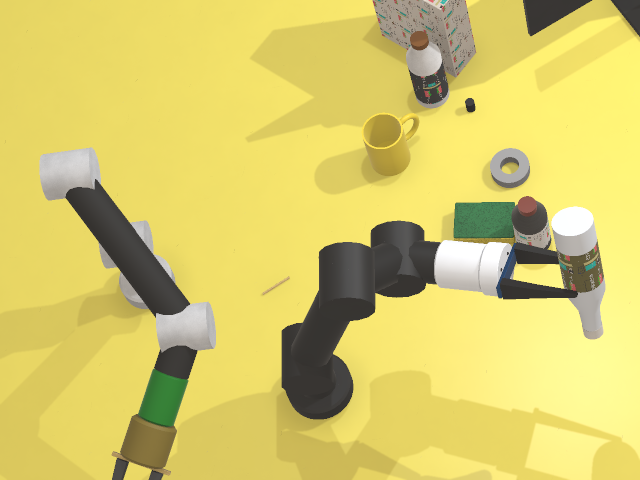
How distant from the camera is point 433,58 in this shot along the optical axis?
11.788 feet

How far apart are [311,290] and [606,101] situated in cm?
59.5

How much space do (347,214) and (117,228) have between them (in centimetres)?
59.6

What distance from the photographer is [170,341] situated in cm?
314.6

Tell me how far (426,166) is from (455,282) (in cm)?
50.3

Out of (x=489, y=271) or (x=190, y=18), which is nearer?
(x=489, y=271)

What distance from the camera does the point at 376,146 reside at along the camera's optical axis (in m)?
3.691

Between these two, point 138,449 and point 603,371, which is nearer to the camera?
point 138,449

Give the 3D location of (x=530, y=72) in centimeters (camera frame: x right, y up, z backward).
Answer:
(36.1, 28.7, -371.0)

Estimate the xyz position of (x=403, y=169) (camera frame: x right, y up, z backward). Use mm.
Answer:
(141, 119, -3664)

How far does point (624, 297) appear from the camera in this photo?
349.5 centimetres

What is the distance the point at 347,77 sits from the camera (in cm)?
376.8

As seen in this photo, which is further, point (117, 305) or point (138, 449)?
point (117, 305)

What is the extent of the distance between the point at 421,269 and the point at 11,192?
902 mm

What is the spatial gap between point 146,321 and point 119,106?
0.426 m

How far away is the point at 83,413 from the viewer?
140.52 inches

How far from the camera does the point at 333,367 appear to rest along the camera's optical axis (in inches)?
137.40

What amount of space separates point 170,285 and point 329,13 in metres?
0.851

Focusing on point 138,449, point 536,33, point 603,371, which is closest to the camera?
point 138,449

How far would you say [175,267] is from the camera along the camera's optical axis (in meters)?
3.660

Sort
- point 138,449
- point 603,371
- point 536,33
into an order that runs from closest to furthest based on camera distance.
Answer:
point 138,449
point 603,371
point 536,33

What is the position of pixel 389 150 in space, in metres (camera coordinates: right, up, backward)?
(0.115, 0.148, -3.590)

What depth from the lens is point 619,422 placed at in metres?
3.403
